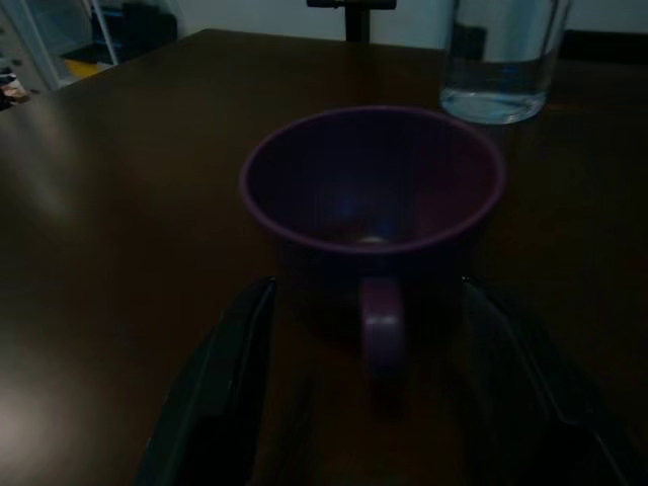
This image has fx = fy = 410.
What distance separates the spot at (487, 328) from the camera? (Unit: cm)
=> 9.3
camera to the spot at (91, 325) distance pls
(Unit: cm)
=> 18.0
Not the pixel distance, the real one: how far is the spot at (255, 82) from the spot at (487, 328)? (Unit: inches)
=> 14.0
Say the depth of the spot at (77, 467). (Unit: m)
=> 0.136
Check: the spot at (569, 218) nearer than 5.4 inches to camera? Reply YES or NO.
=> NO
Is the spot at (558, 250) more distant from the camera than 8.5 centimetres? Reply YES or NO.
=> YES
